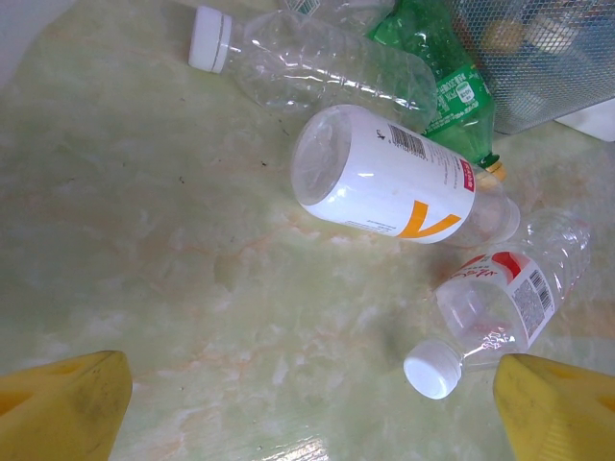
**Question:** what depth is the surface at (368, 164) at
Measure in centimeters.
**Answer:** 19.1 centimetres

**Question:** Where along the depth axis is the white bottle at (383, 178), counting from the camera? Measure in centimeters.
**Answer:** 19.7 centimetres

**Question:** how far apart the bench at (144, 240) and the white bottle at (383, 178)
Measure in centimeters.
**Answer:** 12.6 centimetres

